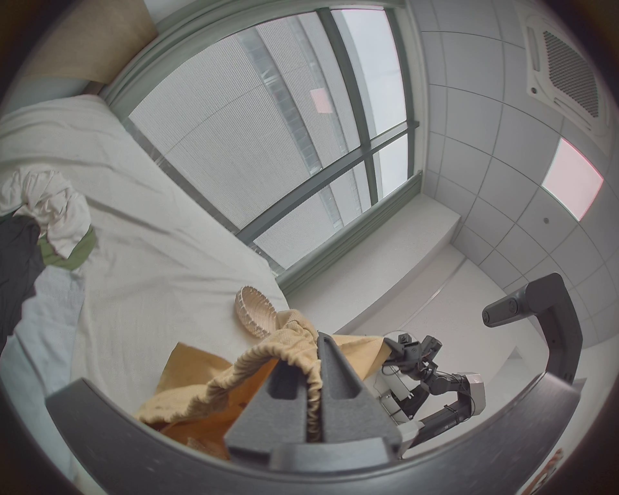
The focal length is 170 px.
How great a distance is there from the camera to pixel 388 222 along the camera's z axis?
2345mm

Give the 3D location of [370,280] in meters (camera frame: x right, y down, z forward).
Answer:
(0.795, 0.421, 2.034)

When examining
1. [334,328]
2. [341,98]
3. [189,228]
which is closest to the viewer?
[189,228]

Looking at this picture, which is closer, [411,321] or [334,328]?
[334,328]

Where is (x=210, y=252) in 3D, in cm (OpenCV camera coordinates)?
(-52.7, 2.5, 82.0)

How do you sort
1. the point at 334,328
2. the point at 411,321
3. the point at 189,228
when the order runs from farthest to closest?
the point at 411,321, the point at 334,328, the point at 189,228

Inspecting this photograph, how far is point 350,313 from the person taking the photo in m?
1.919

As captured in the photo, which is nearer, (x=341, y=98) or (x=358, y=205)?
(x=341, y=98)

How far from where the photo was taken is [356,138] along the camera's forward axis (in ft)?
5.062

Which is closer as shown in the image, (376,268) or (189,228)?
(189,228)

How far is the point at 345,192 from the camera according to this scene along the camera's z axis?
5.977ft

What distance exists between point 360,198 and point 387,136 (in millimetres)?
818

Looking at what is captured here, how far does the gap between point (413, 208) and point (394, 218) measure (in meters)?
0.380

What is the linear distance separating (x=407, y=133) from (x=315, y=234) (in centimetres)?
174.4

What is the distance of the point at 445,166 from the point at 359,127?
1333mm

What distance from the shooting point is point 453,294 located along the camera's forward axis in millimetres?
2102

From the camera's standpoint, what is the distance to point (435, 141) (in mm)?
1592

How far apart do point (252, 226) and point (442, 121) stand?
8.014ft

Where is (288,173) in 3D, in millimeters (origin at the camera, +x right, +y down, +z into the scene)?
(-180, -674, 1444)

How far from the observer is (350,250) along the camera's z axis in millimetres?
2327

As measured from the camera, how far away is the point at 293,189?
5.205 feet

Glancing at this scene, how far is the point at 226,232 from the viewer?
1.244 m

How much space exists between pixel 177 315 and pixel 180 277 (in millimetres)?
157
